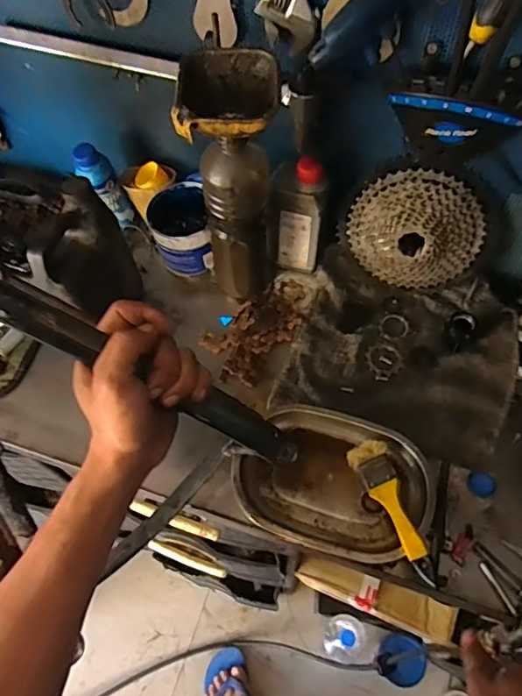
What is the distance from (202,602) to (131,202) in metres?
1.013

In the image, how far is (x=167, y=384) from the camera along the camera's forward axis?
0.397 m

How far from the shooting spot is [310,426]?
0.631 meters

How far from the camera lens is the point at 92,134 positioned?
0.734 metres

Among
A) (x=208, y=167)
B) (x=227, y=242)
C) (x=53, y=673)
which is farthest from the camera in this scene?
(x=227, y=242)

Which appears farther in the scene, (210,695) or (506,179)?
(210,695)

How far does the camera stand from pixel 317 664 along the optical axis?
49.47 inches

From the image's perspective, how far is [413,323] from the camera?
719 millimetres

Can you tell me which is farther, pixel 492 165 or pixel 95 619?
pixel 95 619

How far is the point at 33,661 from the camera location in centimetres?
33.9

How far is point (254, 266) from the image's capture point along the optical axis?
0.689 meters

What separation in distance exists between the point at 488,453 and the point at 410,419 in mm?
96

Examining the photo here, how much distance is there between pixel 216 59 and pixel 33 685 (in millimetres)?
524

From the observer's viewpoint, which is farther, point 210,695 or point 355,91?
point 210,695

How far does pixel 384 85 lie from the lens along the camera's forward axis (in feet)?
1.739

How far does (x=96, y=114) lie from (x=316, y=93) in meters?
0.323

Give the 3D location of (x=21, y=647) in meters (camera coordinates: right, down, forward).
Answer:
(-0.155, 0.194, 0.339)

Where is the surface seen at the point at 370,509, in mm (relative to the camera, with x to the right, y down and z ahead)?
(125, 184, 594)

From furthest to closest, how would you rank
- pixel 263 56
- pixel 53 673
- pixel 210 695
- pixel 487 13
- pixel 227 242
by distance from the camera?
pixel 210 695
pixel 227 242
pixel 263 56
pixel 487 13
pixel 53 673

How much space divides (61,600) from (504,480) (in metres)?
0.494

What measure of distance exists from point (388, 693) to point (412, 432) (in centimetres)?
91.0

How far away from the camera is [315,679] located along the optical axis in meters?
1.244

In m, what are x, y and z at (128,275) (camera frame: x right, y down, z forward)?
(-0.175, -0.095, 0.690)
